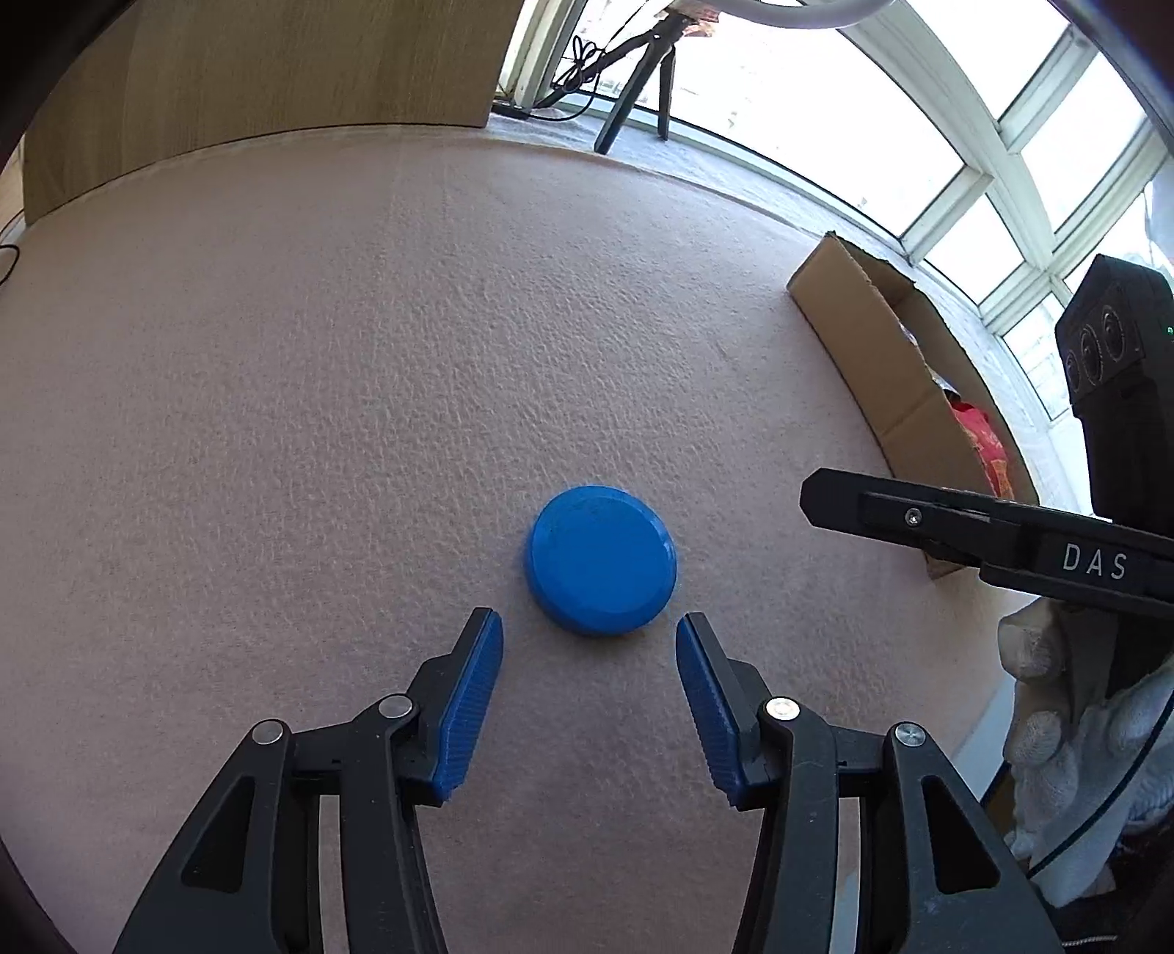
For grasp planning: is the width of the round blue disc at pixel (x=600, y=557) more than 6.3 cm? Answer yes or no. no
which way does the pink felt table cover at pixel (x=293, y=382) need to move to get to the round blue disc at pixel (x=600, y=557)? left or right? right
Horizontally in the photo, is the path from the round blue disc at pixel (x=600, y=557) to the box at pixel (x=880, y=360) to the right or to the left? right
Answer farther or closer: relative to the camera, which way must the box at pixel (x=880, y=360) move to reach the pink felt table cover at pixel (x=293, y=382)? closer
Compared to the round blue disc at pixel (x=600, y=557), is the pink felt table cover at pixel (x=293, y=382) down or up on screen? up
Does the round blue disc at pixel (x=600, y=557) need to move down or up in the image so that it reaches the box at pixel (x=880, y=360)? up
